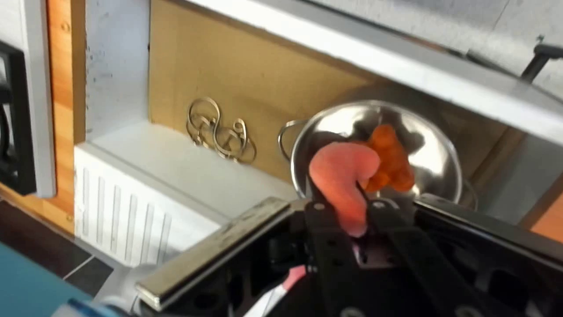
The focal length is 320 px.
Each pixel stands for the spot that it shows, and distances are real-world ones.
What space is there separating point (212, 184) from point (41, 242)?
0.20m

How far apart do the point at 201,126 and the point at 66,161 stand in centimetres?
12.7

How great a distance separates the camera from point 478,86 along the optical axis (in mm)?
171

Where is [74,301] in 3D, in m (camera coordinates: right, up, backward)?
(-0.077, -0.054, -0.120)

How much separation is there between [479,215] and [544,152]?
0.368ft

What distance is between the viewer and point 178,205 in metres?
0.26

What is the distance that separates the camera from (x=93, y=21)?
0.26m

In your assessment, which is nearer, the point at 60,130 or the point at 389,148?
the point at 389,148

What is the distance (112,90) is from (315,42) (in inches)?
8.43

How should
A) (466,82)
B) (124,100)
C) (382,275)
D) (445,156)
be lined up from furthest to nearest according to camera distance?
(124,100) → (445,156) → (466,82) → (382,275)

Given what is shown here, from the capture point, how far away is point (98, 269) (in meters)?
0.32

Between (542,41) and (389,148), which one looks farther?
(542,41)

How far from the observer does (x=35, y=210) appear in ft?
1.13

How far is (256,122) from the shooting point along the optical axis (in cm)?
31.2

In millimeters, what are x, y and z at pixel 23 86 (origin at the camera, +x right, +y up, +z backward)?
(-208, 58, -260)

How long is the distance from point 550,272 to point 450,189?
135mm

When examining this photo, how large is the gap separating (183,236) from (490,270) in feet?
0.74

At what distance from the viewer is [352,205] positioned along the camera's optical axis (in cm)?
13.2

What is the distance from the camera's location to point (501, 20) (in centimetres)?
60.1

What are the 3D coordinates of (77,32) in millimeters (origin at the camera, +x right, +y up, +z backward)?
(-158, 98, -251)

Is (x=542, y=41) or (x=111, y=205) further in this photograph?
(x=542, y=41)

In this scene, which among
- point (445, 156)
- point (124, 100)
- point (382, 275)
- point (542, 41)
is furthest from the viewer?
point (542, 41)

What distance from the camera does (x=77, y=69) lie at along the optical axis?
10.41 inches
